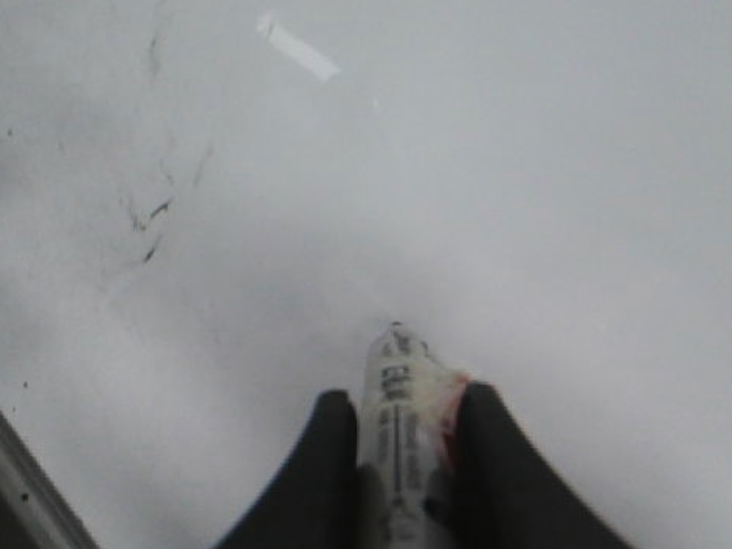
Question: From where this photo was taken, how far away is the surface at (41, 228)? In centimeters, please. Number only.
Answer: 27.8

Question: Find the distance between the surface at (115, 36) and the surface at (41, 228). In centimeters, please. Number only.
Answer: 7.4

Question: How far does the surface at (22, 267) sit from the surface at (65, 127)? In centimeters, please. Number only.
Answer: 5.4

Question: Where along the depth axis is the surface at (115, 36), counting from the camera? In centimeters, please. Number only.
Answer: 25.8

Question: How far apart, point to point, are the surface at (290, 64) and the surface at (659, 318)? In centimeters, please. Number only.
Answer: 12.7

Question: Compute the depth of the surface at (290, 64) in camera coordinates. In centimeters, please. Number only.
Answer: 22.5

